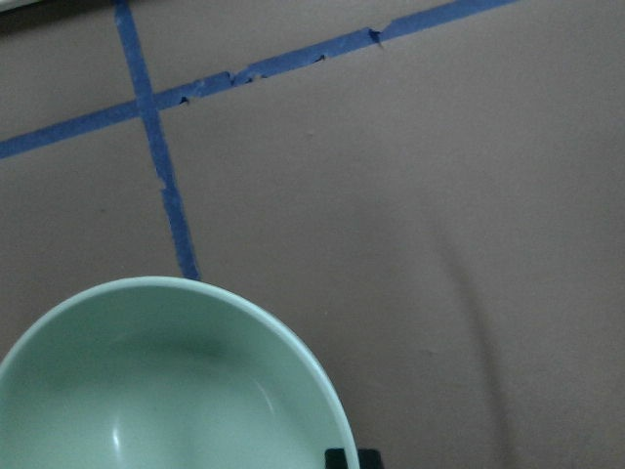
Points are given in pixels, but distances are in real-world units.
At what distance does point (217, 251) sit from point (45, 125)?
12.0 cm

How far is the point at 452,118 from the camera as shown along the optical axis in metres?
0.232

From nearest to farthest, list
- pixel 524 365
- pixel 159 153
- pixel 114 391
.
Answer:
pixel 114 391, pixel 524 365, pixel 159 153

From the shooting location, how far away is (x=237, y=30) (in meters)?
0.244

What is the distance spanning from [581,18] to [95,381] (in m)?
0.288

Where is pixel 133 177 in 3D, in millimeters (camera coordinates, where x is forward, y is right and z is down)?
(243, -97, -30)

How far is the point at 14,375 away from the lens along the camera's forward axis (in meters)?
0.170

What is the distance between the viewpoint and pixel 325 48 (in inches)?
9.40

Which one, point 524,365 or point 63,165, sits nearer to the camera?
point 524,365

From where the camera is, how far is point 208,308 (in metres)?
0.180

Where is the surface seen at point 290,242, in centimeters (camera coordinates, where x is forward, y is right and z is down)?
(23.4, -1.2, 0.5)

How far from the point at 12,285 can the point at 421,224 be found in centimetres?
22.2

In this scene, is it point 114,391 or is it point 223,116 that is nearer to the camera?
point 114,391

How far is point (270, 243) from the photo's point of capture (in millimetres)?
235

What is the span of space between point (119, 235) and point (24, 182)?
6.3 cm

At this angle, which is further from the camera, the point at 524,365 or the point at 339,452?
the point at 524,365

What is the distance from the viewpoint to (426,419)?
224mm

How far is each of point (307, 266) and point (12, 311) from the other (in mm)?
162

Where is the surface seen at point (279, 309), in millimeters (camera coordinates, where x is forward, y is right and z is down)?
(233, -17, 39)

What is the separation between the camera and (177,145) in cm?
24.2

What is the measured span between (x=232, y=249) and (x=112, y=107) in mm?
102

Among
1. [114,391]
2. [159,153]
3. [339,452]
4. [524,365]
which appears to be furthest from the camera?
[159,153]

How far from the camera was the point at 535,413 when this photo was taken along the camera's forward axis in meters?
0.220
